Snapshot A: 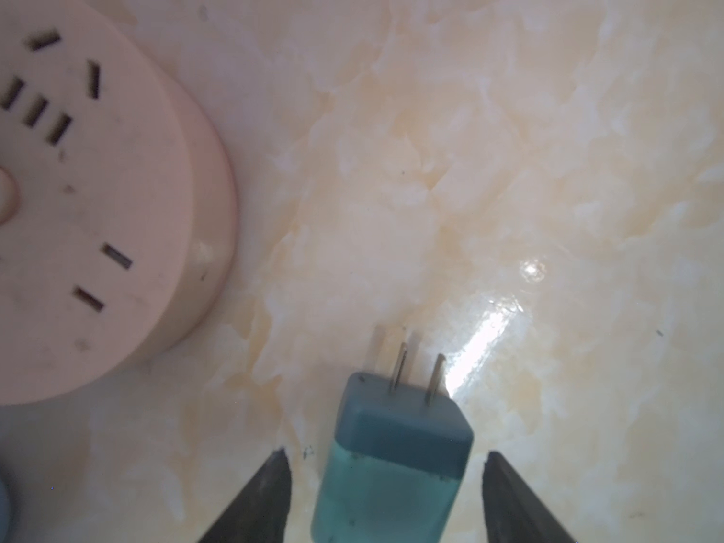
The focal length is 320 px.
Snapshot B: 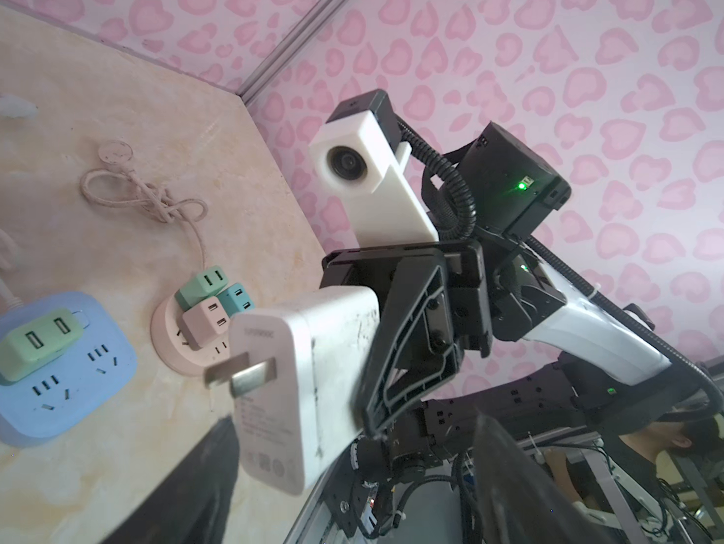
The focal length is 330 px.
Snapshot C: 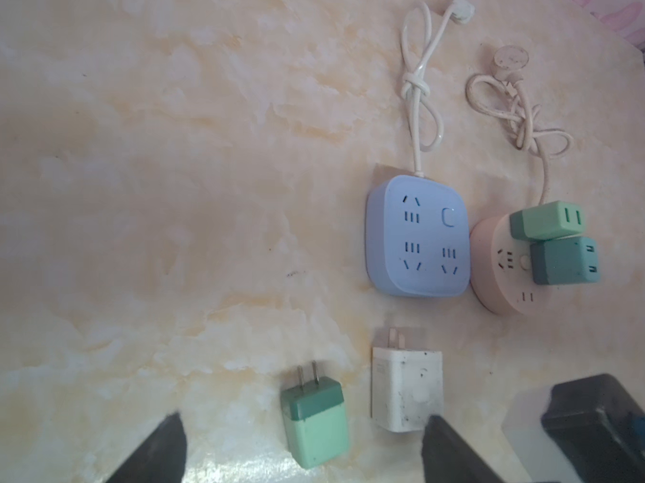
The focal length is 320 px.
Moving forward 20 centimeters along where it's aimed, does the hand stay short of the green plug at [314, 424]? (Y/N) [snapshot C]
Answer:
N
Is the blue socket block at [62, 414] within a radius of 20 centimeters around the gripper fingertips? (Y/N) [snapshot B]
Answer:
N
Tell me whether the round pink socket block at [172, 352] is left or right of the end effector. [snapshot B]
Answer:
left
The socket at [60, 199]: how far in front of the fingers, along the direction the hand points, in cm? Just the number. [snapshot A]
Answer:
2.1
